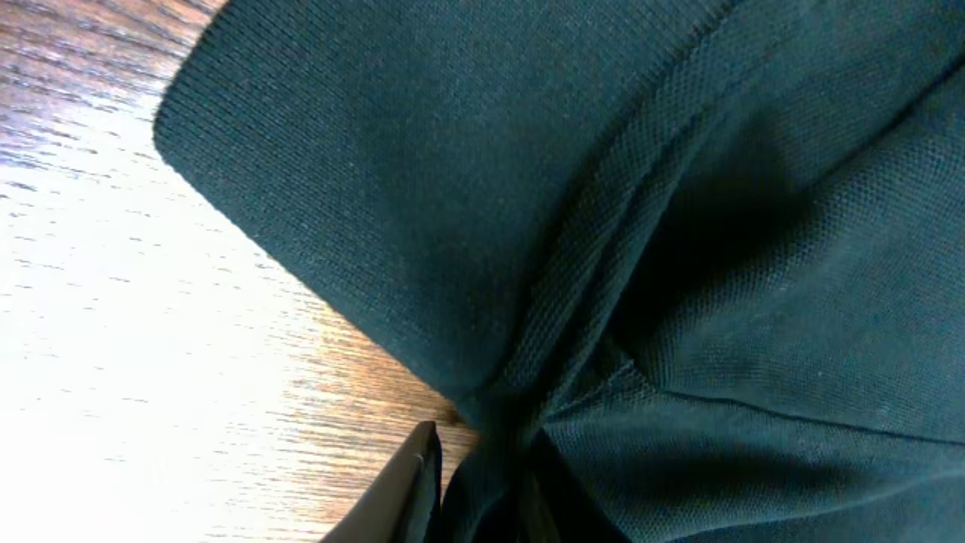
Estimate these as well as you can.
[request] what is distance of the fabric at pixel (614, 198) to the camera
(1) 91 millimeters (2) 136 millimeters
[reply] 1
[request] Need to align with the fabric at pixel (614, 198): what's my horizontal and vertical correction?
(1) right by 25 millimeters / down by 44 millimeters (2) left by 25 millimeters / down by 44 millimeters (3) left by 25 millimeters / up by 44 millimeters (4) right by 25 millimeters / up by 44 millimeters
[reply] 4
